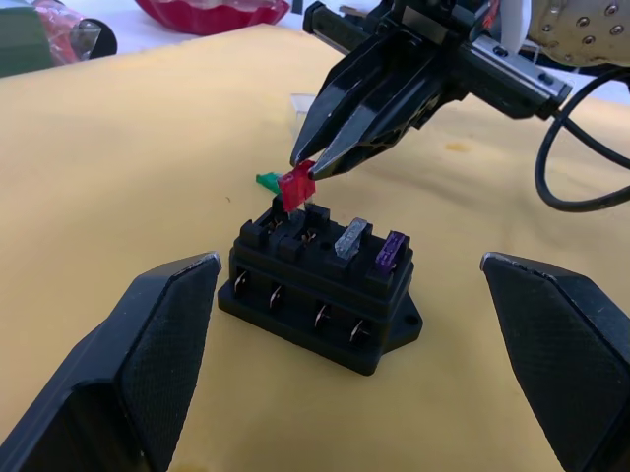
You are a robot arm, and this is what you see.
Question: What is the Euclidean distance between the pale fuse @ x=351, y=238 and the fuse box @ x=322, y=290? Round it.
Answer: About 2 centimeters

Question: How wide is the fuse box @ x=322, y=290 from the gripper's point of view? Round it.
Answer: About 5 centimeters

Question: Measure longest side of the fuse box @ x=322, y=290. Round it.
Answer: About 8 centimeters

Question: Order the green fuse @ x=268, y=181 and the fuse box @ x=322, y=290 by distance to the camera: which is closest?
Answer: The fuse box

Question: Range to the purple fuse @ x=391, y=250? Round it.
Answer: About 13 centimeters

